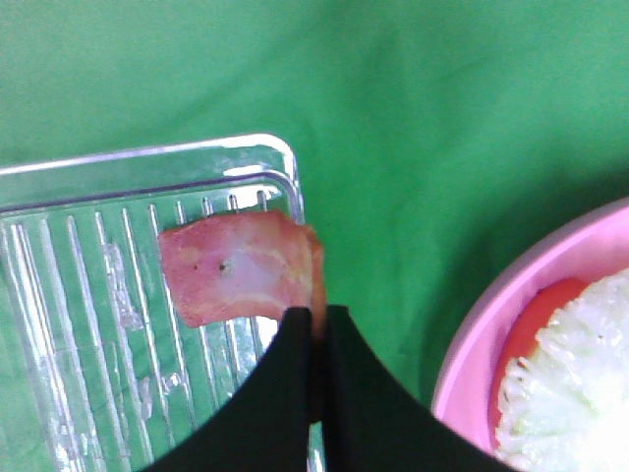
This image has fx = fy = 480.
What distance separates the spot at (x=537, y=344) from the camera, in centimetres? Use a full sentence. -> The depth of the spot at (x=537, y=344) is 18.3 cm.
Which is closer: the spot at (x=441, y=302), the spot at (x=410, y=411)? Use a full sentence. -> Comparing how far the spot at (x=441, y=302) and the spot at (x=410, y=411) are from the camera, the nearer is the spot at (x=410, y=411).
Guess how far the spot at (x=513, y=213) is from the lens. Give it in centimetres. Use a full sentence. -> The spot at (x=513, y=213) sits 19.6 cm from the camera.
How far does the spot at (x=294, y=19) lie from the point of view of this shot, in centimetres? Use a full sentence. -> In this image, the depth of the spot at (x=294, y=19) is roughly 18.3 cm.
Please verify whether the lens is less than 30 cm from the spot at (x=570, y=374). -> Yes.
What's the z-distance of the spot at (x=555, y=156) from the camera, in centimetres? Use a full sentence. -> The camera is separated from the spot at (x=555, y=156) by 19.2 cm.
